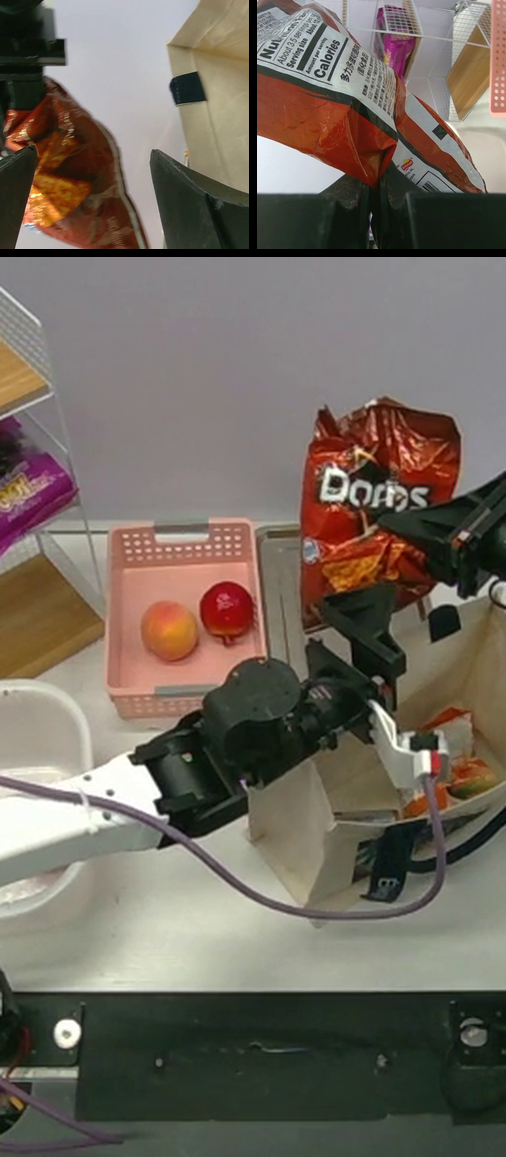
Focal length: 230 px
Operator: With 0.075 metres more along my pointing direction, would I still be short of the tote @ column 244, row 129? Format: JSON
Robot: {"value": false}
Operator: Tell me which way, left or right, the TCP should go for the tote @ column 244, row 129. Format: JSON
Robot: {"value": "right"}
